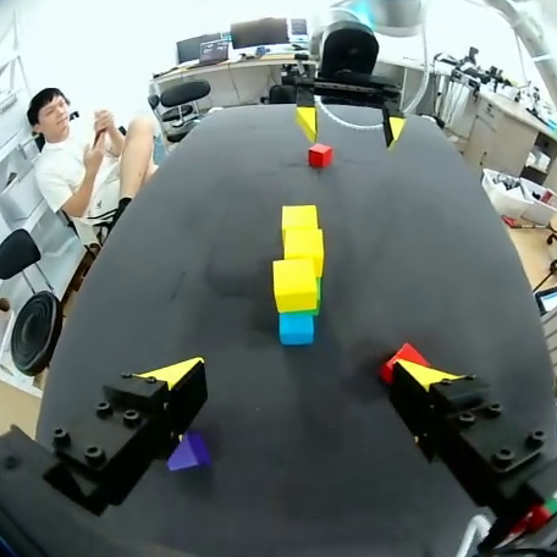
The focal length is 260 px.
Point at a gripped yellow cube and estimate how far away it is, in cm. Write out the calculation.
Pixel: (298, 215)
Edges: (282, 220), (316, 220)
Apparent span = 316 - 282 = 34 px
Actual span ≈ 3.0 cm
Depth = focal length · actual span / apparent span = 260 · 3.0 / 34 = 22.9 cm
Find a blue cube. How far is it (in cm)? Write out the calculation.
Pixel: (294, 330)
Edges: (279, 328), (313, 328)
Apparent span = 313 - 279 = 34 px
Actual span ≈ 3.1 cm
Depth = focal length · actual span / apparent span = 260 · 3.1 / 34 = 23.7 cm
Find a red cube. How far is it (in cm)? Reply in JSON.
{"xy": [319, 154], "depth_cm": 40.8}
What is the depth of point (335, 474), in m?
0.171
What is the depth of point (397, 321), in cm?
25.8
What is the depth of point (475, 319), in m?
0.251
